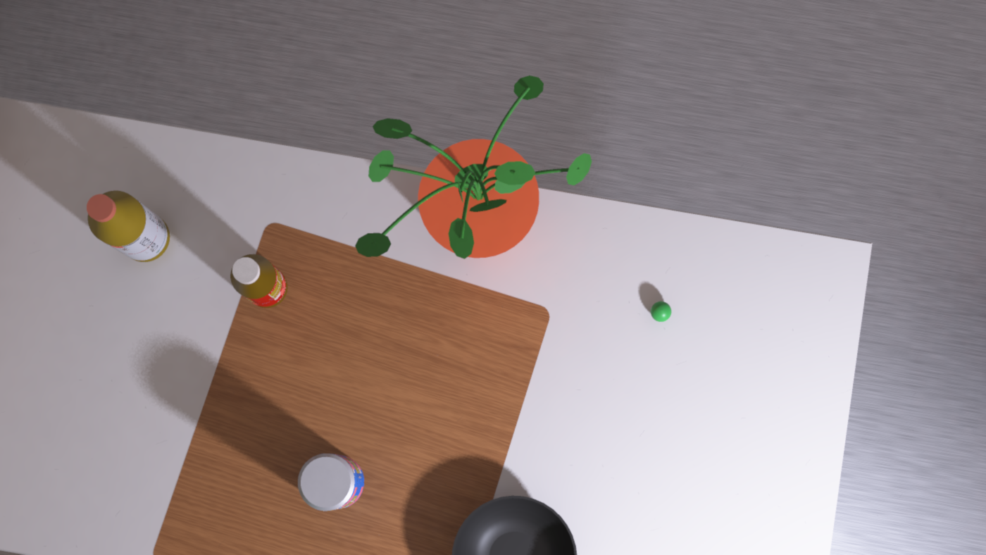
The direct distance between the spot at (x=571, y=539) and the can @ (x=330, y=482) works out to 0.3 m.
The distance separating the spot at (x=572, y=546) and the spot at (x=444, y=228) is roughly 0.4 m.
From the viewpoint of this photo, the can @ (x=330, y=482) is 1.6 m away.
